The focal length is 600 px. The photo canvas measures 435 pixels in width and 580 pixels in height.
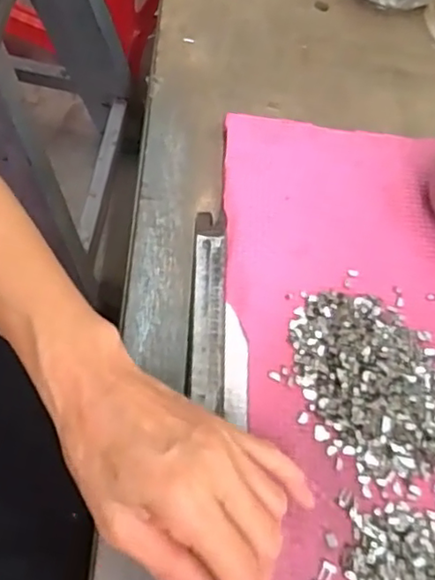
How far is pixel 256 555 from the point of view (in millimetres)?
305

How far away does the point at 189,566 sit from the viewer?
31.0 cm

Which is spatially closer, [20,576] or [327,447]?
[327,447]

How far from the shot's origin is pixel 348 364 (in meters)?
0.386

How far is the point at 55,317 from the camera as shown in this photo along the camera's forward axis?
1.072ft

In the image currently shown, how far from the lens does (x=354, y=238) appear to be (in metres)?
0.428

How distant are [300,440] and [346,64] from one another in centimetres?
29.4

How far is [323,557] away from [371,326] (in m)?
0.128

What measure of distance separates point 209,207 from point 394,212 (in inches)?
5.10

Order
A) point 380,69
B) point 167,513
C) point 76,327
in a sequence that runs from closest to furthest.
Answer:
point 167,513
point 76,327
point 380,69

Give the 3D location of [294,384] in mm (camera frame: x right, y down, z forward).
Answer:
(43, 52, 391)

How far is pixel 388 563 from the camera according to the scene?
367 mm

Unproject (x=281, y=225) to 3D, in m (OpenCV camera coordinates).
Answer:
(0.042, -0.046, 0.420)

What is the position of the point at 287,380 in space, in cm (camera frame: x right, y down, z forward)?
(3.9, 5.0, 39.1)

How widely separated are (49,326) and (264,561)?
5.81 inches

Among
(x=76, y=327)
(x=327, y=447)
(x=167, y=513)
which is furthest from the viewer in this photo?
(x=327, y=447)

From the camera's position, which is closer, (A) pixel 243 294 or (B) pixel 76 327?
(B) pixel 76 327

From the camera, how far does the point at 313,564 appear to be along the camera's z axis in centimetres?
36.6

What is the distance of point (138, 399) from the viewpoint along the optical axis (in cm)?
31.4

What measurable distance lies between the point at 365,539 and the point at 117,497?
0.147 m

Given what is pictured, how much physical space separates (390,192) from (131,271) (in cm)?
19.4

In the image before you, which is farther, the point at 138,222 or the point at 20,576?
the point at 20,576

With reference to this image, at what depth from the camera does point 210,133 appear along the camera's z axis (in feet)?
1.468
